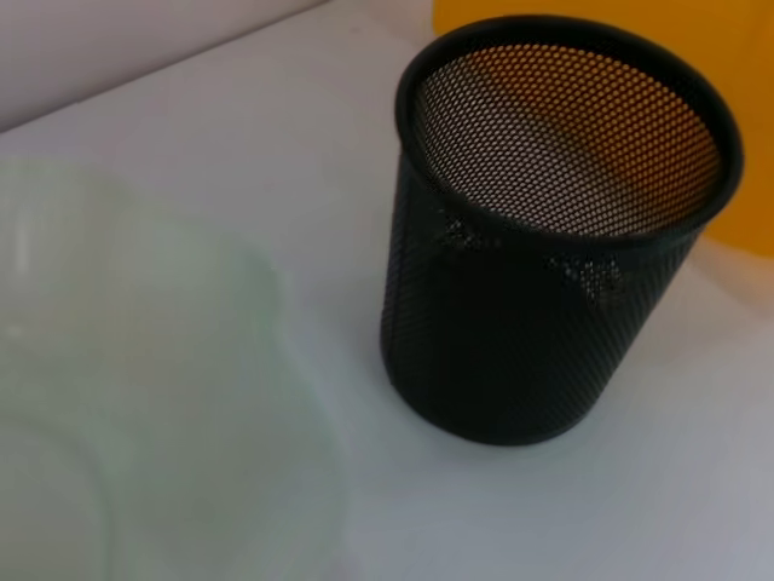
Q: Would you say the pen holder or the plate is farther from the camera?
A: plate
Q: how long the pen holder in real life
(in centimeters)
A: 12.5
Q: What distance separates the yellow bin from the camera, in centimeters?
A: 23.5
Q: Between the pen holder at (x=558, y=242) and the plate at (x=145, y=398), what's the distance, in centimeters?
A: 14.4
